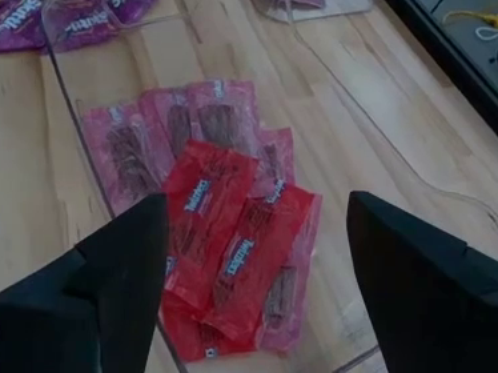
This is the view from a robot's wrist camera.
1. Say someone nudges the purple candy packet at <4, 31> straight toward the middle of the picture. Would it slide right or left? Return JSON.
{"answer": "right"}
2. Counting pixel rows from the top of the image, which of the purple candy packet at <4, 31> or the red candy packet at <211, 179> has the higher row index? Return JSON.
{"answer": "the red candy packet"}
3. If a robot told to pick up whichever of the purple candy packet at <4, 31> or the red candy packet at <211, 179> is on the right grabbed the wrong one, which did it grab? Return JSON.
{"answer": "the purple candy packet"}
